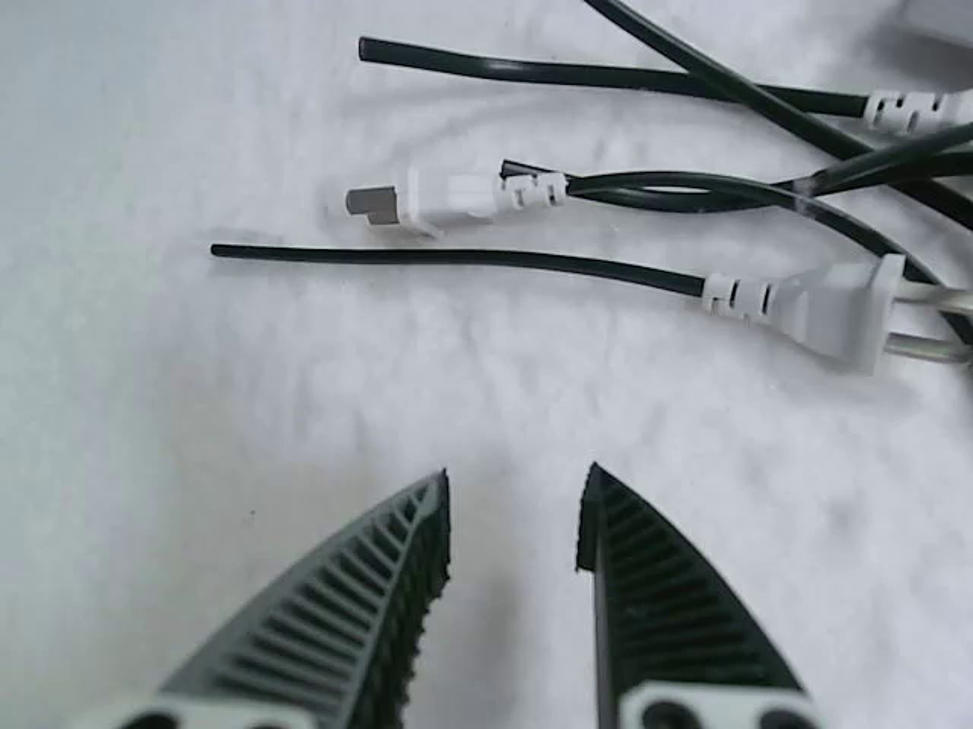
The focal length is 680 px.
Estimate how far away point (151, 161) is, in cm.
20.7
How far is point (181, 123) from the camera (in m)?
0.209
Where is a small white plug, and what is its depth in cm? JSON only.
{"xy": [832, 310], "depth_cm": 14.2}
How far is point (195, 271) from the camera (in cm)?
19.2
